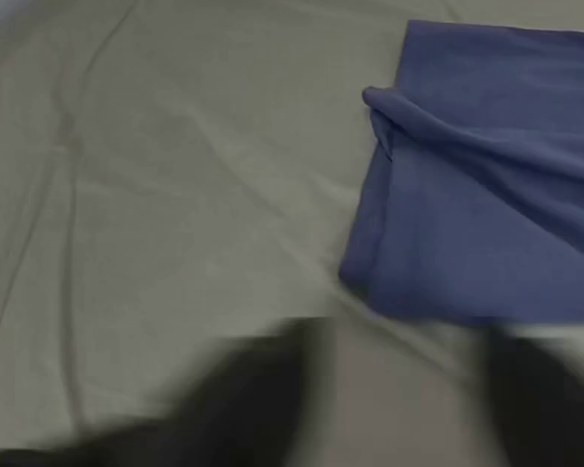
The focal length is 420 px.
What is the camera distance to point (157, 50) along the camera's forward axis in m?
0.44

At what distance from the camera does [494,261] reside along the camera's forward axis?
0.701 ft

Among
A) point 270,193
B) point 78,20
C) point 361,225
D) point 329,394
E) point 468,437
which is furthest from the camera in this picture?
point 78,20

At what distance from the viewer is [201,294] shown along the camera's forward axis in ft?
0.81

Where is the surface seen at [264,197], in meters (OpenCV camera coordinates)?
(-0.018, -0.023, 0.282)

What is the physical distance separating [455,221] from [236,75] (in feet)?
0.82

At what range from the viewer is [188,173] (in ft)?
1.01

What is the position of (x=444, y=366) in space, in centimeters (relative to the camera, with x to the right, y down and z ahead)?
(7.0, 6.8, 19.4)

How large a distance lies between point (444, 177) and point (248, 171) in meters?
0.14

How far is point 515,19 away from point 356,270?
36.0 cm

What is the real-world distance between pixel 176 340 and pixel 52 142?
25.4cm

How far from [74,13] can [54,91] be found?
0.877 feet

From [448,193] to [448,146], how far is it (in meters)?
0.04

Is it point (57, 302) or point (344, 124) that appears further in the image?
point (344, 124)

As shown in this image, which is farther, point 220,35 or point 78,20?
point 78,20

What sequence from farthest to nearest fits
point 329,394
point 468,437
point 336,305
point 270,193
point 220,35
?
1. point 220,35
2. point 270,193
3. point 336,305
4. point 329,394
5. point 468,437

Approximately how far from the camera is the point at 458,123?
285mm

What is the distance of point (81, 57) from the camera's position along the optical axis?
471mm

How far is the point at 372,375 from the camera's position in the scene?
0.658 feet

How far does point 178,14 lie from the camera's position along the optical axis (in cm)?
49.7

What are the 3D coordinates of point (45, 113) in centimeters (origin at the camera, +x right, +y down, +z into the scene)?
(-26.9, -10.9, 40.1)

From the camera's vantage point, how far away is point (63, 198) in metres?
0.32

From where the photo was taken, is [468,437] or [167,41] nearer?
[468,437]
